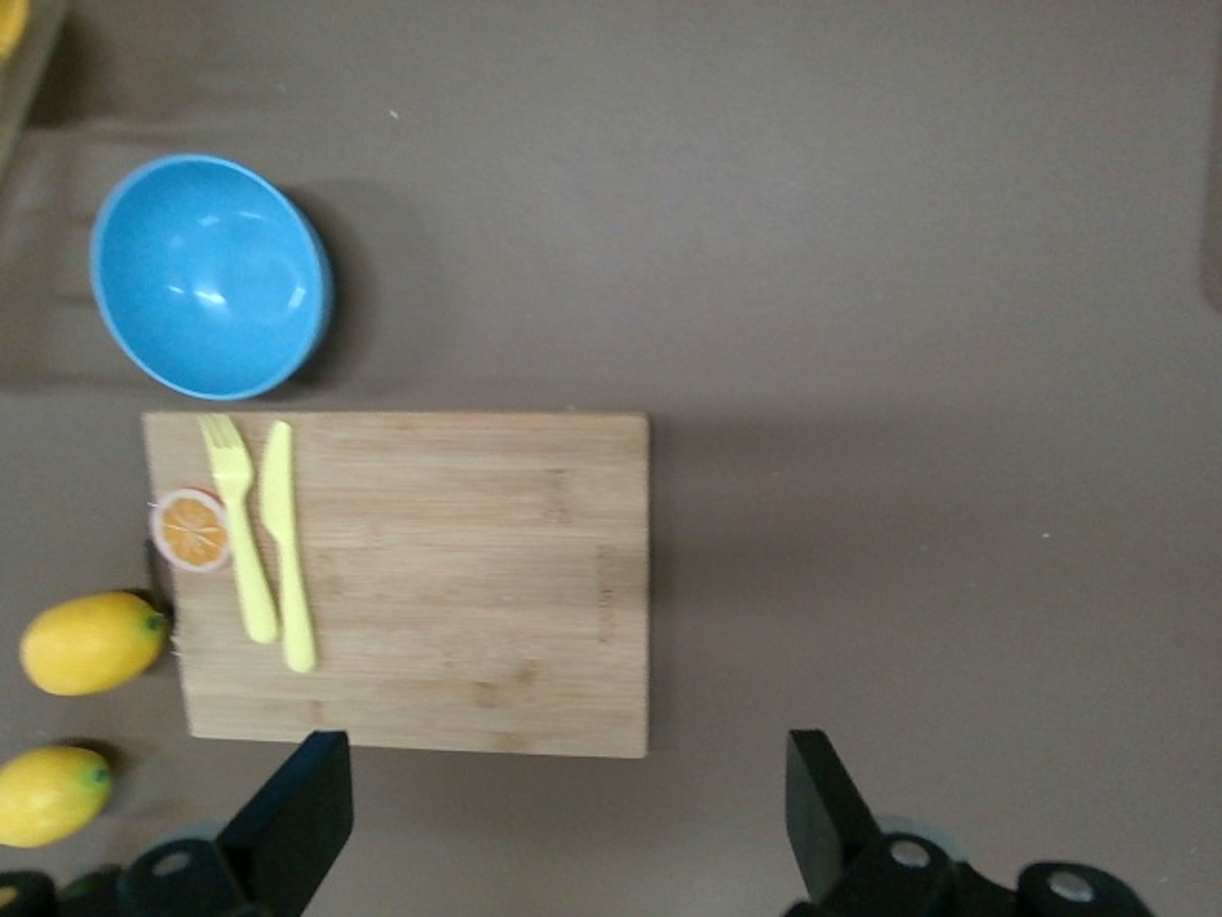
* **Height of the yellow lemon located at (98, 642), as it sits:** 0.055 meters
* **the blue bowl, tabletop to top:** 0.056 meters
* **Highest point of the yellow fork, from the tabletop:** 0.020 meters
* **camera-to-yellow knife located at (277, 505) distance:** 0.482 meters
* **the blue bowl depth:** 0.453 meters
